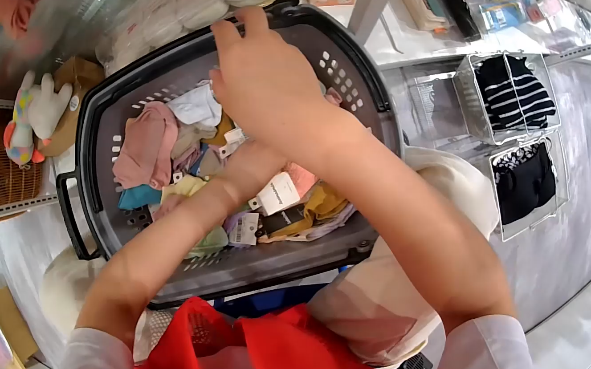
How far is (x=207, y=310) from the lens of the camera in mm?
250

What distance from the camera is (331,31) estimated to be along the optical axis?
32.9 cm

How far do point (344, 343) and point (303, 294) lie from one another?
0.19 meters

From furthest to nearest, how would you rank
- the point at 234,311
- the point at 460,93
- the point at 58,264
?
the point at 460,93 → the point at 234,311 → the point at 58,264

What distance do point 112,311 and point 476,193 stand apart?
1.236ft

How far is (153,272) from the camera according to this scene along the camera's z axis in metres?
0.26

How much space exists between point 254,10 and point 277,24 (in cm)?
15.4

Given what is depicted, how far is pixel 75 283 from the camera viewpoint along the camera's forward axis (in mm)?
280

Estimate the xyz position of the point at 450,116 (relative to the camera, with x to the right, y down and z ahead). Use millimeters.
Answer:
(445, -204, 684)

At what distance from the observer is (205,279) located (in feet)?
1.22

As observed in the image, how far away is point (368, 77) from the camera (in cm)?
33.4

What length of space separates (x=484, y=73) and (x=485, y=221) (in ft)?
1.93

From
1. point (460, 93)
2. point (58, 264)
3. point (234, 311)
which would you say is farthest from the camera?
point (460, 93)

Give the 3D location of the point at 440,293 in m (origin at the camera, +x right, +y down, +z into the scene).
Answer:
(0.113, 0.083, 0.179)

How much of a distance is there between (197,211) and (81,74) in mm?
539

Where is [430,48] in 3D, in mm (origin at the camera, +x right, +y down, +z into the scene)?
(330, -345, 561)

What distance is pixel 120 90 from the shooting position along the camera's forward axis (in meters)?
0.34

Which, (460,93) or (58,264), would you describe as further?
(460,93)

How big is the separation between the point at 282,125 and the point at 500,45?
77.7cm

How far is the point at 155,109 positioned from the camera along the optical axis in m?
0.40

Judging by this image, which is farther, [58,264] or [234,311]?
[234,311]

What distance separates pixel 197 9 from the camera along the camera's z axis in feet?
1.21
